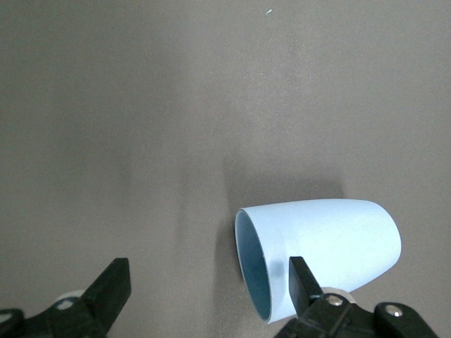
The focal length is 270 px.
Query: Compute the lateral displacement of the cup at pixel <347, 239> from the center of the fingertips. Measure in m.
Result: right: 0.087 m
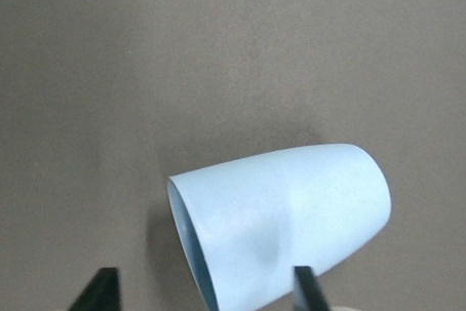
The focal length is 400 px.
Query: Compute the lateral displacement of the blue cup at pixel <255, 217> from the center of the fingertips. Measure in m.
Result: right: 0.020 m
